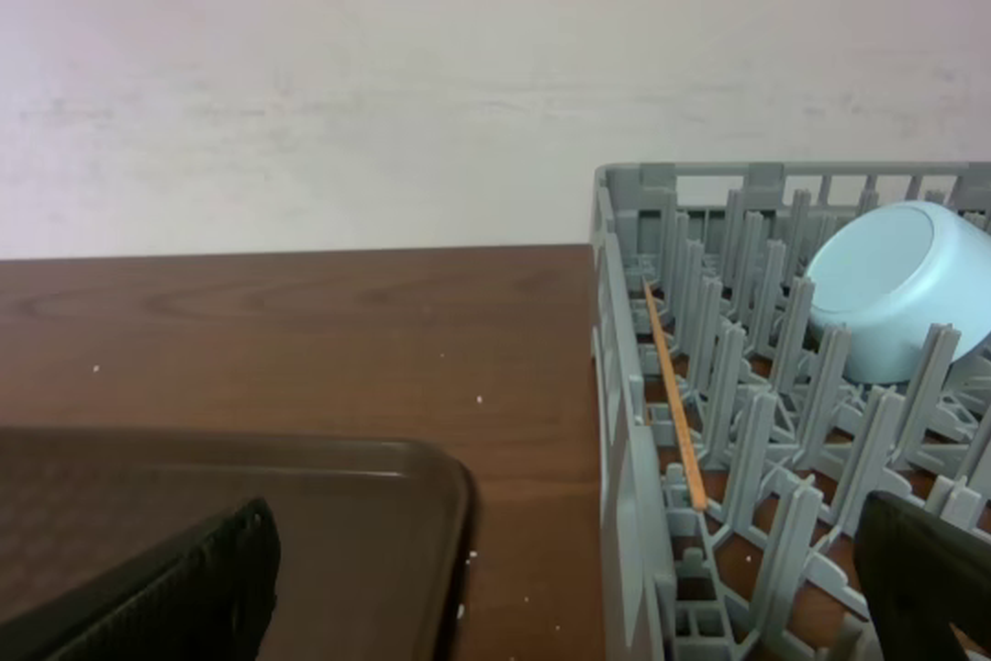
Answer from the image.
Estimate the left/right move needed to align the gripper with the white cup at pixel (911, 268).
19.6 centimeters to the right
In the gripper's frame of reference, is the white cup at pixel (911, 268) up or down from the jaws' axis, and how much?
3.4 centimeters down
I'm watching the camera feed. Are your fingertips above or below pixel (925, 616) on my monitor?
above
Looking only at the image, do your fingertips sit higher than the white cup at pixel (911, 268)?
no
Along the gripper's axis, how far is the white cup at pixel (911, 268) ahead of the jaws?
23.9 centimeters
